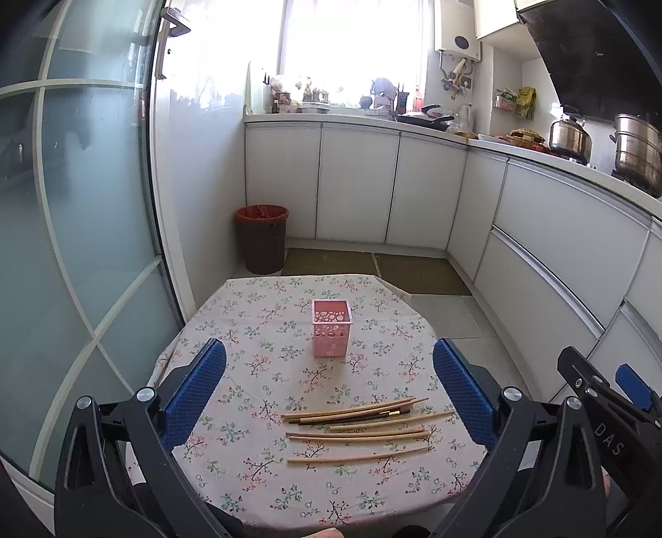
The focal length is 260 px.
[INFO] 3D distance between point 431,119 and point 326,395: 145 cm
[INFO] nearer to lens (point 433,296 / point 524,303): point 524,303
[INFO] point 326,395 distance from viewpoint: 44 cm
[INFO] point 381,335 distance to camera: 59 cm
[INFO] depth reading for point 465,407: 8 cm
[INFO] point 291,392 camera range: 44 cm
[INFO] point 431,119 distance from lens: 120 cm
